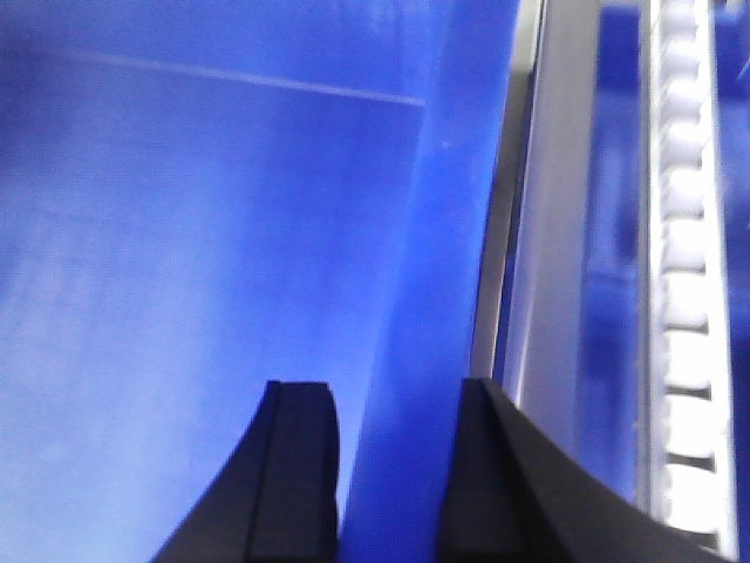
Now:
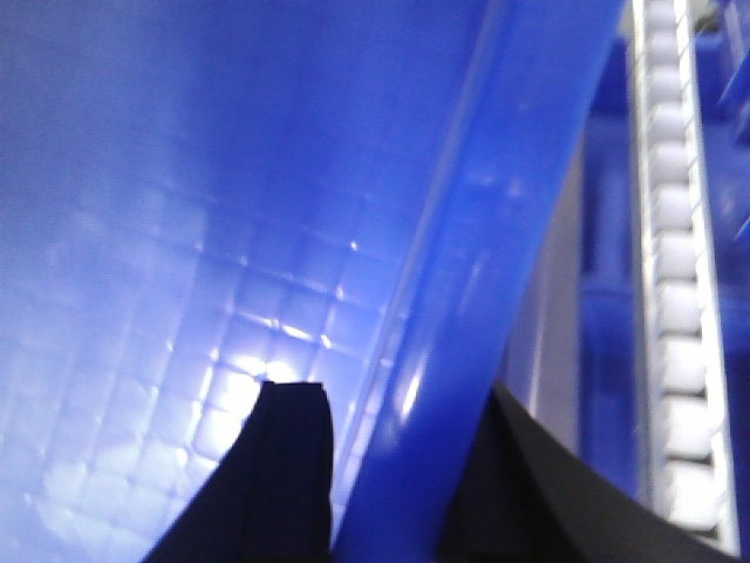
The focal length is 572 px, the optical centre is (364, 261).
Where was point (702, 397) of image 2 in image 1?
[706, 394]
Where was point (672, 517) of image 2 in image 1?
[669, 519]
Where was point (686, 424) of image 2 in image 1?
[688, 422]
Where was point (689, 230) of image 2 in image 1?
[700, 216]
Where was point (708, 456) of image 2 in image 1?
[710, 458]
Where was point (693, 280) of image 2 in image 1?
[701, 271]
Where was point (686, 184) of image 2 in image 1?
[698, 166]
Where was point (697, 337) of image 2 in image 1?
[704, 331]
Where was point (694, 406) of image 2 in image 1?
[697, 404]
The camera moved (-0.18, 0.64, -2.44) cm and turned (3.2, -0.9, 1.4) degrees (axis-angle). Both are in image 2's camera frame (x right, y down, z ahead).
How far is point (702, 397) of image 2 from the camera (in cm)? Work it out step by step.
In image 1: (706, 394)
Lens distortion: small
Without the rotation = (706, 394) rotated by (-3.2, 0.9, -1.4) degrees = (727, 421)
Shift in x = 727 - 702 = 25 px
Pixels from centre = 727 - 364 = 363 px
Depth = (focal length × move right - pixels from centre × move ahead) / shift = (572 × (-0.18) - 363 × (-2.44)) / 25 = (-102.96 - (-885.72)) / 25 = 782.76 / 25 = 31.3 cm
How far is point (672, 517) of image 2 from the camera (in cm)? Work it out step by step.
In image 1: (669, 519)
Lens distortion: small
Without the rotation = (669, 519) rotated by (-3.2, 0.9, -1.4) degrees = (696, 553)
Shift in y = 553 - 517 = 36 px
Pixels from centre = 553 - 261 = 292 px
Depth = (focal length × move down - pixels from centre × move ahead) / shift = (572 × 0.64 - 292 × (-2.44)) / 36 = (366.08 - (-712.48)) / 36 = 1078.56 / 36 = 30.0 cm
